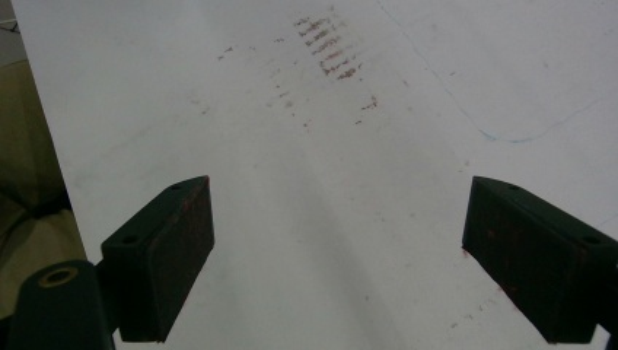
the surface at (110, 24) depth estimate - 34.0 cm
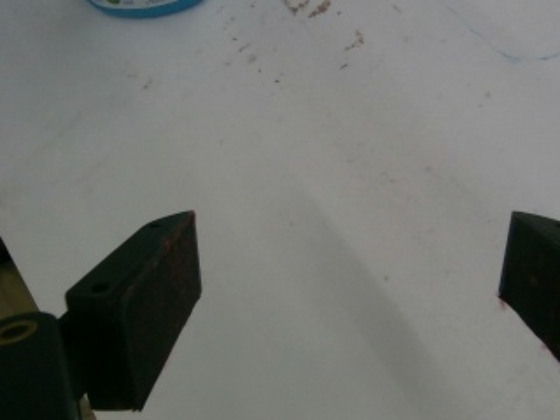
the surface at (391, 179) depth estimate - 24.0 cm
